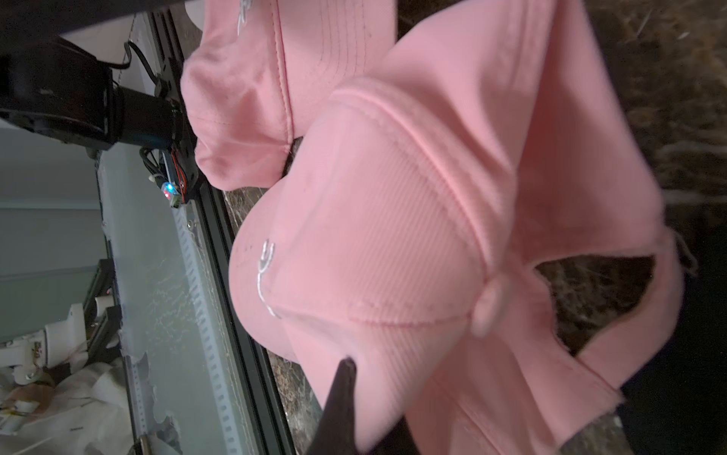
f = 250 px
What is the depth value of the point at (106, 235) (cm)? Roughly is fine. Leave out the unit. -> 65
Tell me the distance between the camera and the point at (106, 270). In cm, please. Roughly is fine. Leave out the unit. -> 61
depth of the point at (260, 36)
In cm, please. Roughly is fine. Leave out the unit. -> 15
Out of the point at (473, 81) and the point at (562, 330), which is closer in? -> point at (473, 81)
